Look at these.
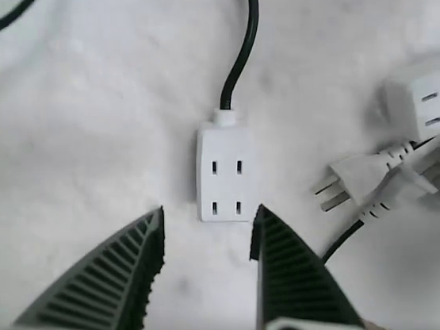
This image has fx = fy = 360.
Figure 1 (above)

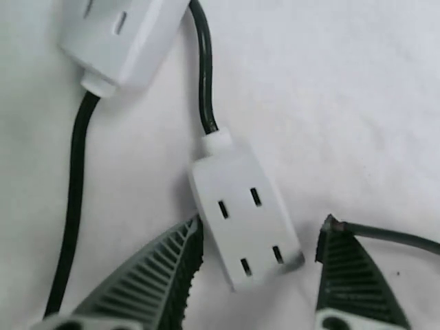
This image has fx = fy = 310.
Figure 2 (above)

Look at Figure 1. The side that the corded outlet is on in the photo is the right.
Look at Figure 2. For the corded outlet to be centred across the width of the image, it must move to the right.
